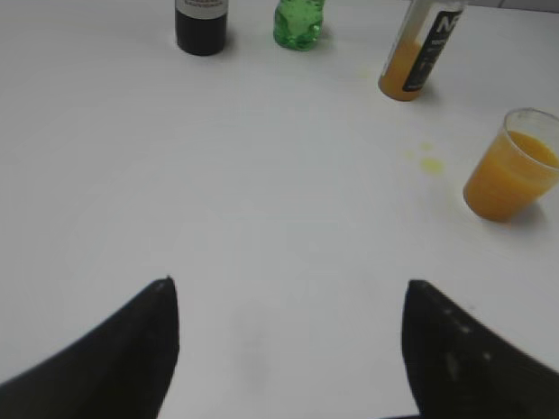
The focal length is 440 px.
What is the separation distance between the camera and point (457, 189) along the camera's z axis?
42.1cm

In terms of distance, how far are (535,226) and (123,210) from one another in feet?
1.20

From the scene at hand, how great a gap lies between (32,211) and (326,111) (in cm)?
29.3

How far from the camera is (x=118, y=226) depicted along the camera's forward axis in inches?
14.42

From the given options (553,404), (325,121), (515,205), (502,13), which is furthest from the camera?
(502,13)

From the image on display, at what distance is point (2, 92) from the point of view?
1.456ft

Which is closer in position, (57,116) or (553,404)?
(553,404)

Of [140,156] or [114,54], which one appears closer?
[140,156]

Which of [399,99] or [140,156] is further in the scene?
[399,99]

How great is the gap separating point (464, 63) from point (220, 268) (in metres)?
0.40

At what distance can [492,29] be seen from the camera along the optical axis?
0.59m

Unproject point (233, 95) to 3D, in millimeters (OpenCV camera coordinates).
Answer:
(-50, -123, 472)

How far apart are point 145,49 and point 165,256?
27.4 cm

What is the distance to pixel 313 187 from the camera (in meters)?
0.41

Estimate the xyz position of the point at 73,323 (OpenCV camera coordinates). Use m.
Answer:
(-0.145, 0.080, 0.318)

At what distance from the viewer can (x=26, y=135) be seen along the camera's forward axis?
0.41 meters

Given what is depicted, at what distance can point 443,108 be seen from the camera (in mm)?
488

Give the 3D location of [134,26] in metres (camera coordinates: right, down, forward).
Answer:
(-0.173, -0.219, 0.526)

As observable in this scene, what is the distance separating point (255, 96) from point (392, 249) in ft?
0.72

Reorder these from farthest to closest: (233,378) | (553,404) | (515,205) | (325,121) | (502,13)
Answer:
1. (502,13)
2. (325,121)
3. (515,205)
4. (233,378)
5. (553,404)

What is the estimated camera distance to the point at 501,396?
0.231ft

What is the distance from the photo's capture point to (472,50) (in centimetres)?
55.8

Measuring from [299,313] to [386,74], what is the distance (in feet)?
0.95
